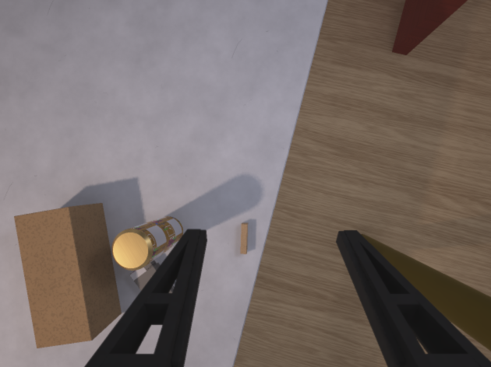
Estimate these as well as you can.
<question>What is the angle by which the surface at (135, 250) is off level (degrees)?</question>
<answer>About 0 deg.</answer>
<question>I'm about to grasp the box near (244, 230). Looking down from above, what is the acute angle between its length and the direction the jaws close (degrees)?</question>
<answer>About 89 deg.</answer>
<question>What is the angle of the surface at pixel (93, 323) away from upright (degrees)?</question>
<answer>About 1 deg.</answer>
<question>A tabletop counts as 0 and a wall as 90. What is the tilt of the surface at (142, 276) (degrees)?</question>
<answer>About 0 deg.</answer>
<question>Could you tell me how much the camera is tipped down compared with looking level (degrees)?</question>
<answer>About 86 deg.</answer>
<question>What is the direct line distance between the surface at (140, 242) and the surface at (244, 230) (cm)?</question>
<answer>About 17.0 cm.</answer>
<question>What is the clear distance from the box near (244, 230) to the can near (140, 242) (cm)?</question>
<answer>About 10.1 cm.</answer>
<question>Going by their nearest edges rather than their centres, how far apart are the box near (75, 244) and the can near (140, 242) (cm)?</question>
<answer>About 8.3 cm.</answer>
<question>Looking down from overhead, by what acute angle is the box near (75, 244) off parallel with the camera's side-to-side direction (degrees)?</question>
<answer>About 80 deg.</answer>
